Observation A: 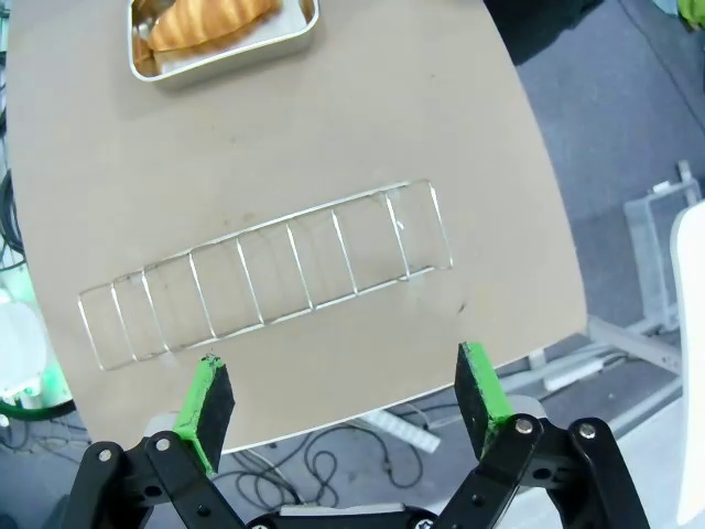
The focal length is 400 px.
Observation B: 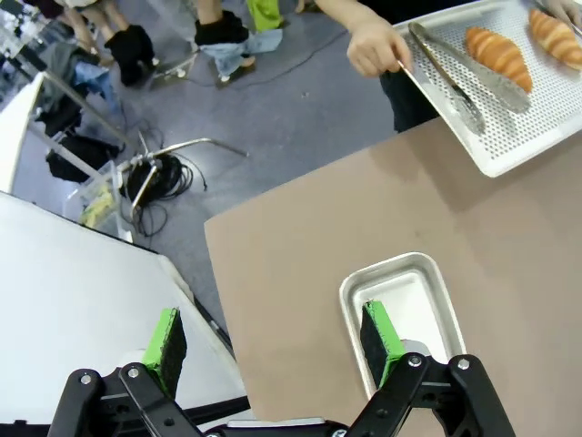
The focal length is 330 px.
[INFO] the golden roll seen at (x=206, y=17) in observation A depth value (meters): 0.316
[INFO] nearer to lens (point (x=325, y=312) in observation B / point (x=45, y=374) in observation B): point (x=325, y=312) in observation B
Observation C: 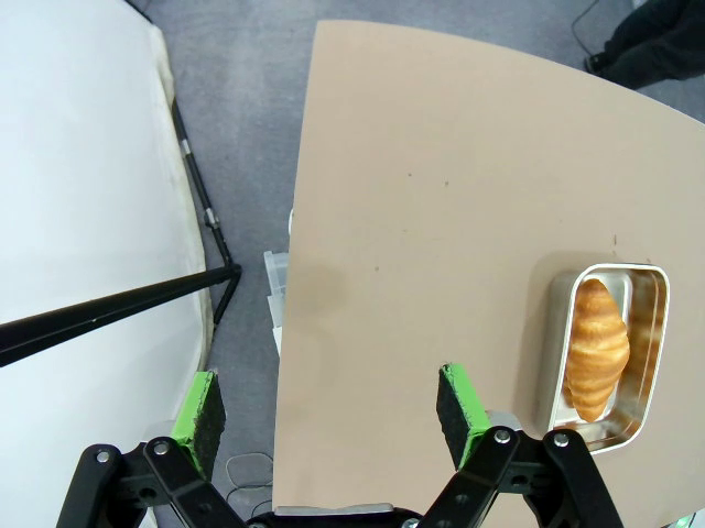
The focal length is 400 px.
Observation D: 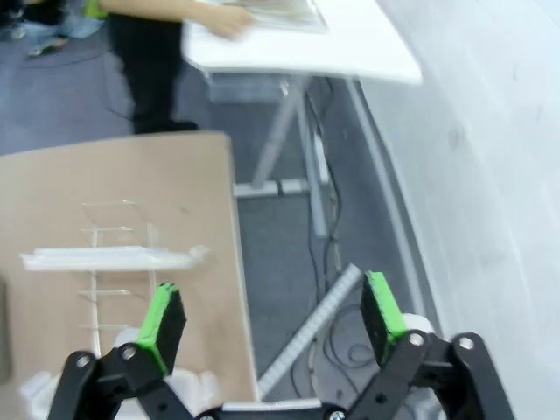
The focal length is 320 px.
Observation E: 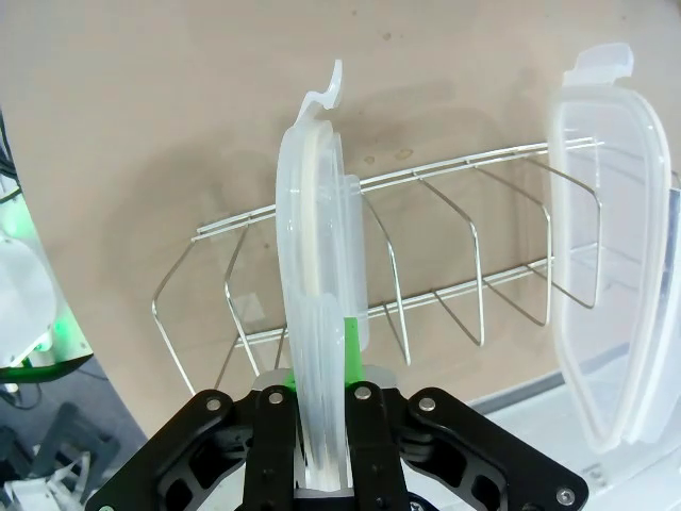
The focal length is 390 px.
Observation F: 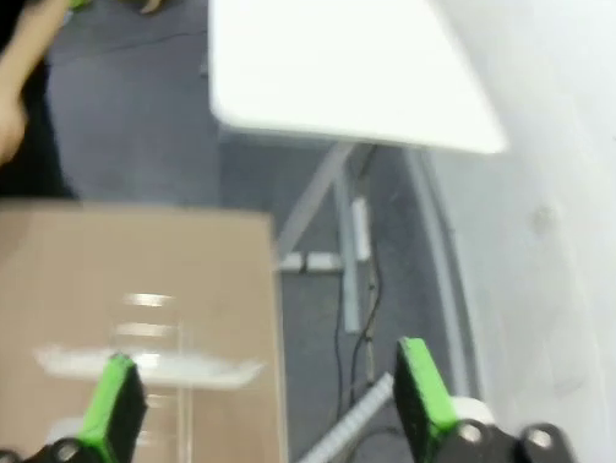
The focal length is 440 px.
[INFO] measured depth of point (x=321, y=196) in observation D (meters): 1.521
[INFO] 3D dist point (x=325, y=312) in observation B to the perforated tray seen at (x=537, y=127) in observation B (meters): 0.410
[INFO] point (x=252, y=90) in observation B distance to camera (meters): 1.865
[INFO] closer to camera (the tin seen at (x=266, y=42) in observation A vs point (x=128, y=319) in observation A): tin seen at (x=266, y=42) in observation A
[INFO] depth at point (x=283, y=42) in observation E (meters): 0.212
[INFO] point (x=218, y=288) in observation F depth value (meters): 0.566
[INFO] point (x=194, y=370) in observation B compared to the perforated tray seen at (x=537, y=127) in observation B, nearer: perforated tray seen at (x=537, y=127) in observation B
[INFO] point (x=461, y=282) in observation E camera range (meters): 0.277
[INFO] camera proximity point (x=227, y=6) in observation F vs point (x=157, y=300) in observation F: point (x=157, y=300) in observation F
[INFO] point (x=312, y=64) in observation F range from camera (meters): 0.811
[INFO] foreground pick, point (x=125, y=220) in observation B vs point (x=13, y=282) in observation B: point (x=13, y=282) in observation B
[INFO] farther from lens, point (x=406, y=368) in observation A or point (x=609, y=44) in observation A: point (x=609, y=44) in observation A
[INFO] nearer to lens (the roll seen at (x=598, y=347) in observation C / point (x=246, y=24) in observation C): roll seen at (x=598, y=347) in observation C
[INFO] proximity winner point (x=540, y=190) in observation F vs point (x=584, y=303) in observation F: point (x=584, y=303) in observation F
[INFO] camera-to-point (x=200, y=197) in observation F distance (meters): 1.611
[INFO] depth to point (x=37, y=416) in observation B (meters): 0.452
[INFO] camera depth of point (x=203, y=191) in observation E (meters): 0.243
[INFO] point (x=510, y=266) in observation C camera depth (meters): 0.342
